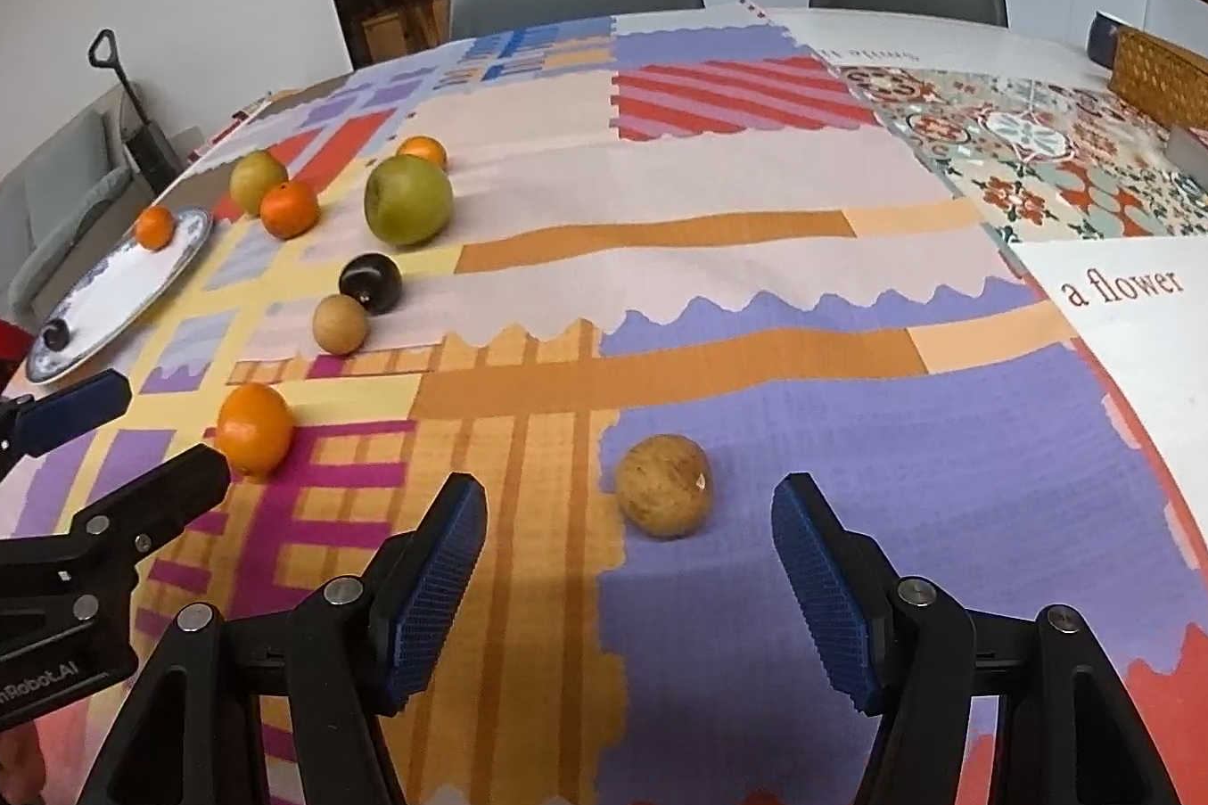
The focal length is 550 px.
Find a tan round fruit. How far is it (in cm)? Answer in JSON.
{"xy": [662, 478], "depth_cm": 14.1}
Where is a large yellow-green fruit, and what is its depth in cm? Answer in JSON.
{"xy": [409, 193], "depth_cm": 25.0}
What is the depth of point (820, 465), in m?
0.16
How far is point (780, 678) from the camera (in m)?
0.12
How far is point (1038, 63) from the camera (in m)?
0.49
